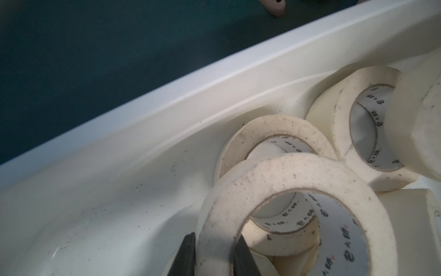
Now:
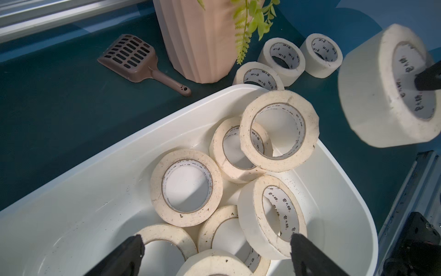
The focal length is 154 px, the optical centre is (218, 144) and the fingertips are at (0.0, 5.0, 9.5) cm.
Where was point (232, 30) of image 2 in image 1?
out of view
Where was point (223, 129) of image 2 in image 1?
[355, 87]
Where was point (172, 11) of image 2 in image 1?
out of view
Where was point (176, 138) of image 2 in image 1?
[272, 92]
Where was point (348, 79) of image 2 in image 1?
out of view
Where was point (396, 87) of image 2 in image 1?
out of view
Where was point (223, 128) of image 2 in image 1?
[355, 85]
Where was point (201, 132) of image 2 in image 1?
[308, 85]
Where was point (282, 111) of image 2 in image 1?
out of view
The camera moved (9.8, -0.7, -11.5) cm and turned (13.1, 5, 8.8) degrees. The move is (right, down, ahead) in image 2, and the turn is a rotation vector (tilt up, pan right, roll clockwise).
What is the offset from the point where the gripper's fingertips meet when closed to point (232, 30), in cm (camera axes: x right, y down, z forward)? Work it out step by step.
Match in image 1: out of view, so can't triangulate
Depth by eye ≈ 22.5 cm
Right of the camera ≈ 2.1 cm
Down from the camera ≈ -15.6 cm
Offset = (right, down, depth) - fingertips = (2.1, -15.6, 22.5) - (0.0, 5.0, 9.5) = (2.1, -20.6, 13.0) cm
Between the fingers? no
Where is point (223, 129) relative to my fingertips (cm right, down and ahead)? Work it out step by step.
Match in image 1: (355, 87)
Lens distortion: small
Without the rotation = (355, 87) rotated by (-13.1, -5, -8.8) degrees = (319, 110)
Parallax in x = 319 - 223 = 96 px
Pixels from centre = 319 - 218 = 101 px
Depth = (focal length * move right - pixels from centre * move ahead) / parallax = (154 * 9.8 - 101 * (-11.5)) / 96 = (1509.2 - (-1161.5)) / 96 = 2670.7 / 96 = 27.8 cm
Right of the camera ≈ 0.9 cm
Down from the camera ≈ -2.4 cm
Offset = (right, down, depth) - fingertips = (0.9, -2.4, 27.8) - (0.0, 5.0, 9.5) = (0.9, -7.4, 18.3) cm
Between the fingers? no
